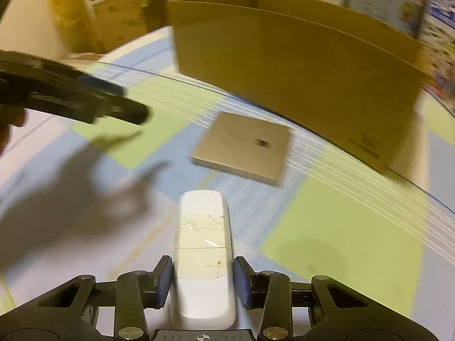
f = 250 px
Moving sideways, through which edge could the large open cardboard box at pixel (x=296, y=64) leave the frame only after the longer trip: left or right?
left
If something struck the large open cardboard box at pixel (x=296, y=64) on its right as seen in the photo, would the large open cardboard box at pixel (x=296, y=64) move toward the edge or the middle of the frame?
the middle
